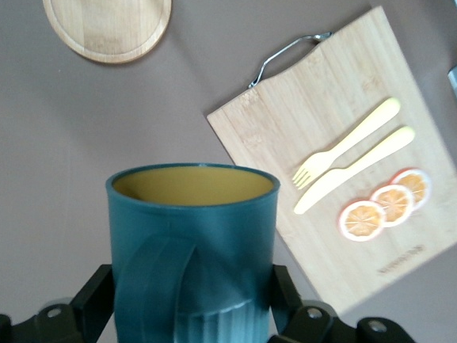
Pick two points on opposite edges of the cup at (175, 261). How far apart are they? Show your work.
Actual size ≈ 6.8 cm
Opposite edges: (112, 261), (272, 261)
Size in pixels = 272 − 112 = 160 px
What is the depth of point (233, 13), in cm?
35.3
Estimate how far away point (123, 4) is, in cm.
33.3
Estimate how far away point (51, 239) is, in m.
0.384
